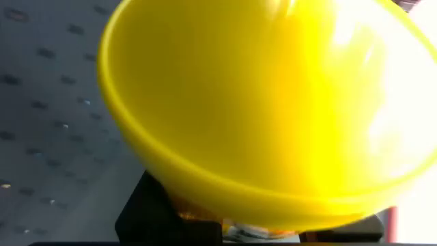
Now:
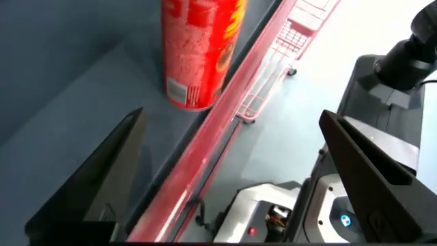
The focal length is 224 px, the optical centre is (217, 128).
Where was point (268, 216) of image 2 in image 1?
out of view
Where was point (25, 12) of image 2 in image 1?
[124, 189]
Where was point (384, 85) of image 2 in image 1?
out of view
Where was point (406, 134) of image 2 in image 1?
out of view
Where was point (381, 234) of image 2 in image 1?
on the gripper
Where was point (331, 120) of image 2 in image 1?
on the gripper
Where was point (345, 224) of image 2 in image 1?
out of view
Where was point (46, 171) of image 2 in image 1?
out of view
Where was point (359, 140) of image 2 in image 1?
on the gripper
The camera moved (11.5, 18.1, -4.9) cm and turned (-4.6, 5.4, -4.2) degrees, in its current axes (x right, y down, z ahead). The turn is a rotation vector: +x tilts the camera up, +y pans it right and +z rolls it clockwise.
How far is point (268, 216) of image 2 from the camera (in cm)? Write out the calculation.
Same point in image 1: out of view, so can't triangulate
Estimated depth: about 96.5 cm
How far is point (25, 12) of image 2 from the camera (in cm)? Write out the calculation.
Same point in image 1: (124, 189)
Lens distortion: small
Without the rotation = (124, 189) rotated by (4.6, -5.4, 4.2) degrees = (96, 164)
Shift in y = 164 - 12 = 152 px
Pixels from centre = 164 - 128 = 36 px
Depth = (focal length * move down - pixels from centre * move ahead) / shift = (224 * 18.1 - 36 * (-4.9)) / 152 = (4054.4 - (-176.4)) / 152 = 4230.8 / 152 = 27.8 cm
